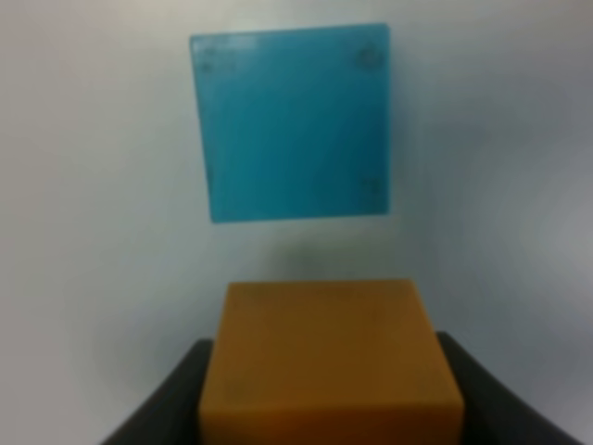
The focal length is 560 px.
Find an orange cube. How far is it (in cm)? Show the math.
Position in the image: (329, 366)
Endpoints: (209, 362), (446, 362)
Span in the image = 446 − 209 = 237 px
Real span ≈ 4.2 cm
Depth = focal length × real span / span in the image = 560 × 4.2 / 237 = 9.9 cm
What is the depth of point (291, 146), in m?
0.125
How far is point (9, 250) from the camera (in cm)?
16.8
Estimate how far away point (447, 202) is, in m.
0.170
